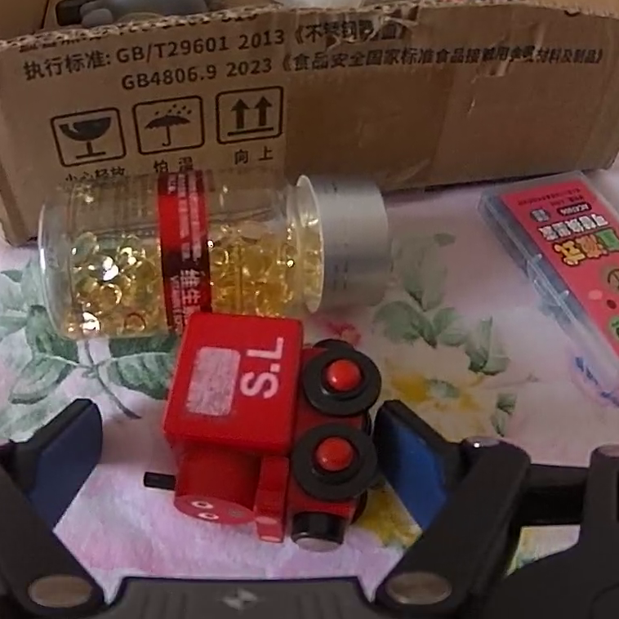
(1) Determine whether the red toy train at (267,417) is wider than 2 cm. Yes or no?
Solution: Yes.
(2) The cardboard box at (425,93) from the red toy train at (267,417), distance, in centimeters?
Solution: Close to 11 cm.
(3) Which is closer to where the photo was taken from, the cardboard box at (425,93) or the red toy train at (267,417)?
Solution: The red toy train is nearer.
